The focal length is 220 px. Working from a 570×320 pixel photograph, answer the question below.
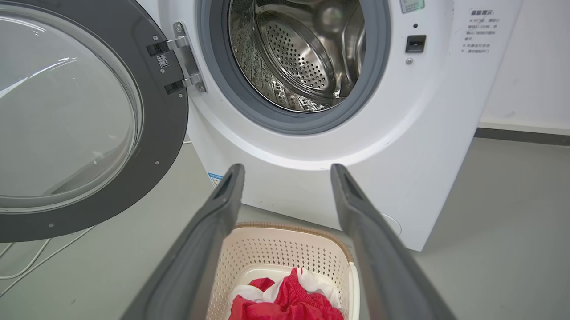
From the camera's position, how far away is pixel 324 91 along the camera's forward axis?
0.778 meters

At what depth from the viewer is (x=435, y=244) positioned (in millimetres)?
555

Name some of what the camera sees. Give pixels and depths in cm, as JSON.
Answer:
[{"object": "metal hinge", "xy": [185, 55], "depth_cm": 44.5}]

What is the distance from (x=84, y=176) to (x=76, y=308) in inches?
17.77

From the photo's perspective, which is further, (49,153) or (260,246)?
(260,246)

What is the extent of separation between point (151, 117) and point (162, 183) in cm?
59.8

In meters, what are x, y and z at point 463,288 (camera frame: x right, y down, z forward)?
(0.402, 0.288, 0.467)

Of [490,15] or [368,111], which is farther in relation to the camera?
[368,111]

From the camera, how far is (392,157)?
388 millimetres

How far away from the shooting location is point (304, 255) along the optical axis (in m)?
0.520

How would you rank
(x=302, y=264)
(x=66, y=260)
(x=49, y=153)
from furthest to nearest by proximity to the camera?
(x=66, y=260)
(x=302, y=264)
(x=49, y=153)

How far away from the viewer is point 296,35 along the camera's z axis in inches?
27.82

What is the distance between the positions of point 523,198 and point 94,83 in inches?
42.17

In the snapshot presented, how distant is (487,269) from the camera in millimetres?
486

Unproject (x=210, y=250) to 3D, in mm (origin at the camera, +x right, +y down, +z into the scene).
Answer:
(-24, 31, 74)

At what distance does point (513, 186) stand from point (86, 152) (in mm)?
1095

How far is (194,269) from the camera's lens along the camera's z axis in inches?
2.57

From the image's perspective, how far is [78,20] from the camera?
313mm
